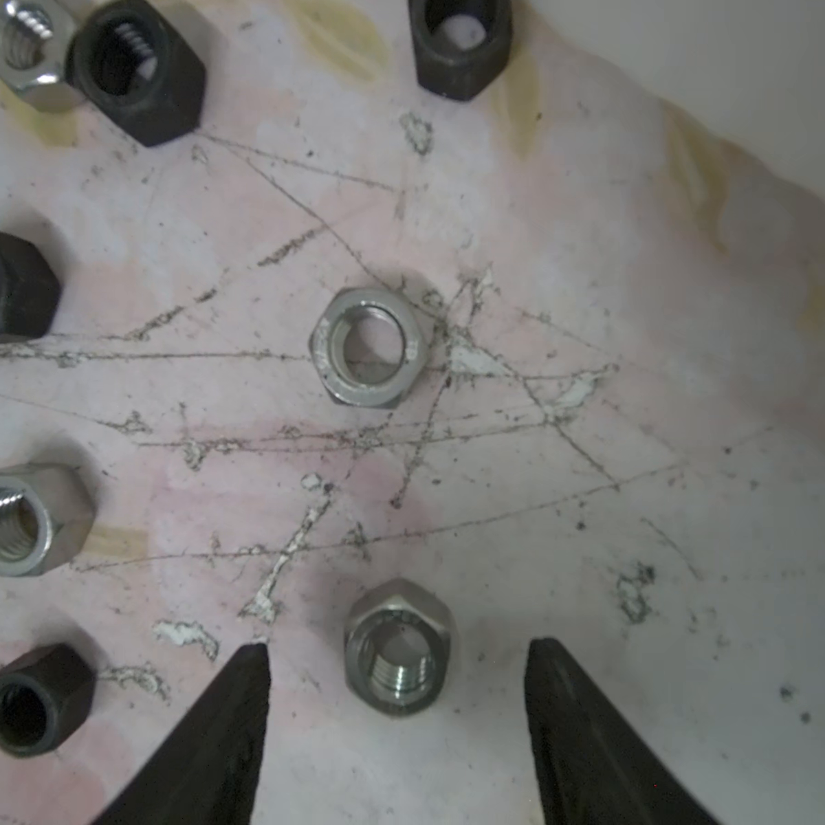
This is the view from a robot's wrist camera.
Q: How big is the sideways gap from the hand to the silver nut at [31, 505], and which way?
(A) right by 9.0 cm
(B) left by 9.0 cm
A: B
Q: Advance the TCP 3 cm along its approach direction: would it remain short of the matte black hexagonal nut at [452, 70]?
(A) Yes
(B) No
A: A
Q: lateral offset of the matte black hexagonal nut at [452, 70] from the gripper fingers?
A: Right by 1.1 cm.
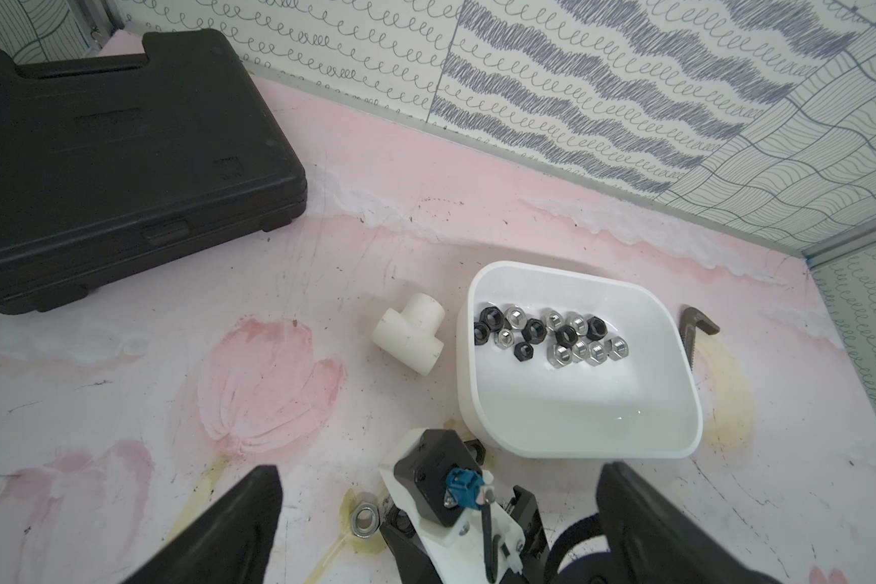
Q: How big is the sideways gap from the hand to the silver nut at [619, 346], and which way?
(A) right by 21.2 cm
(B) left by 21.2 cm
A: A
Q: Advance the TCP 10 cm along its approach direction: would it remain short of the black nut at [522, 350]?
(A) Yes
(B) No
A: A
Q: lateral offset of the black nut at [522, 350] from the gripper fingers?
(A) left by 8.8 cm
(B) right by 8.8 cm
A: B
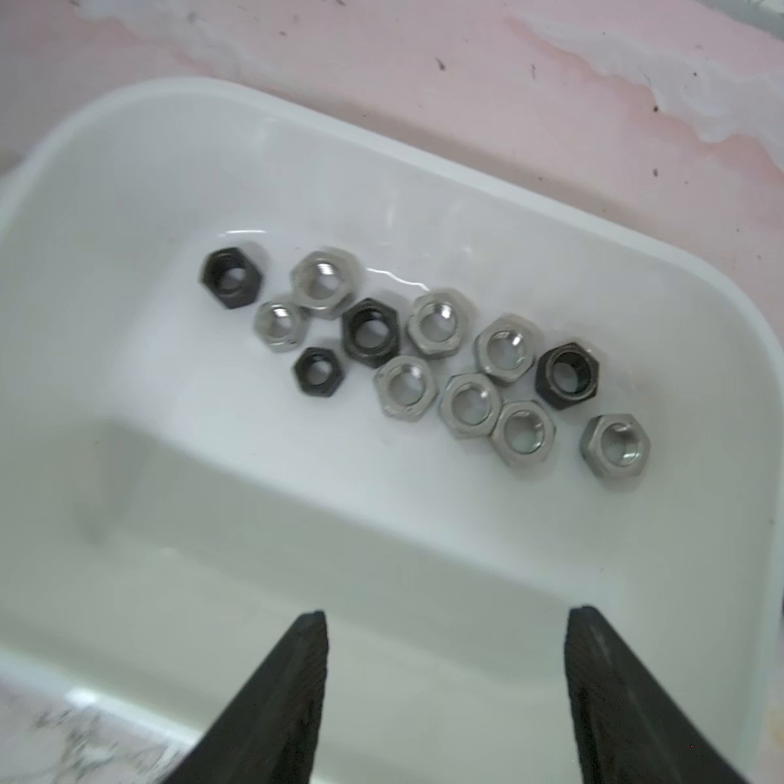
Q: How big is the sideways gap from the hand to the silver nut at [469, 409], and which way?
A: Right by 1.0 cm.
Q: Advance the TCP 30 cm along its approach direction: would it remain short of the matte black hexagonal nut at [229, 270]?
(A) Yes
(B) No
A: B
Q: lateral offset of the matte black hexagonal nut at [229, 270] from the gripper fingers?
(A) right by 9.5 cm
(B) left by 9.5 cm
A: B
